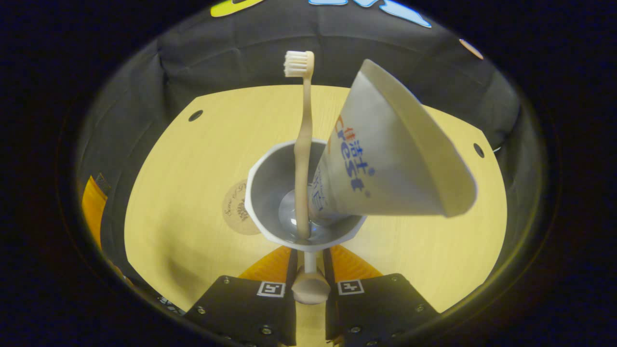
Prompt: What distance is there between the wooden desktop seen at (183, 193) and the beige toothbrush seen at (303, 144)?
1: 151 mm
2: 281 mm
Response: 2

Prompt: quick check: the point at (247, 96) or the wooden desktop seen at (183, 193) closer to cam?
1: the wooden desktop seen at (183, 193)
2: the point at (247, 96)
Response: 1

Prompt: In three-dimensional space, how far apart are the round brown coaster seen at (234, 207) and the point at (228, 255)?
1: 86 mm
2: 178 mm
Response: 1

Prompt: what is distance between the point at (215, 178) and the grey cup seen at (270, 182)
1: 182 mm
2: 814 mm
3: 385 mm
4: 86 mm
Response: 1

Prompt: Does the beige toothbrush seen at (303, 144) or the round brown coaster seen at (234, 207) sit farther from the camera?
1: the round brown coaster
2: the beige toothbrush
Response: 1

